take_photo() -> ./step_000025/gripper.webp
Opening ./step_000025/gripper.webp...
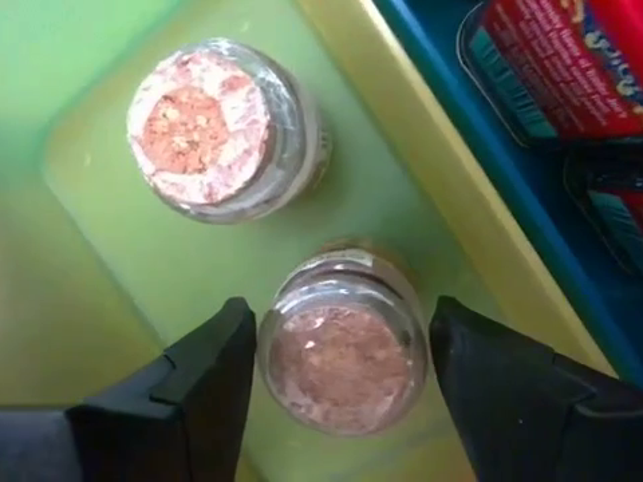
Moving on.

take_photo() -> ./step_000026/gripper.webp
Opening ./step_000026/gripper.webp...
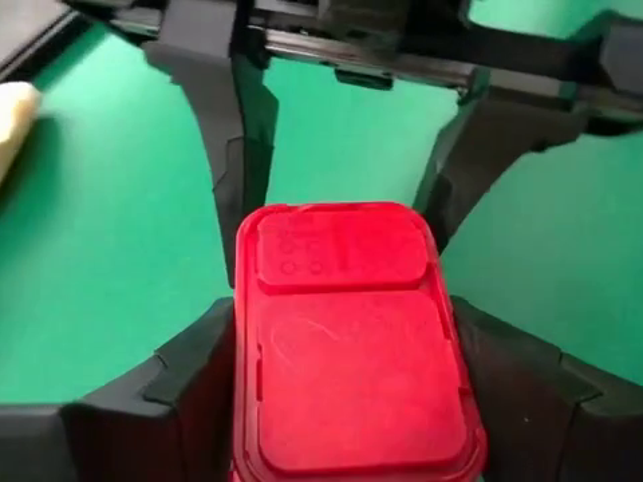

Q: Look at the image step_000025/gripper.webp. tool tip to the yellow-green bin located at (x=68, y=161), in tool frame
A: Left by 100 mm, up by 29 mm, forward by 70 mm.
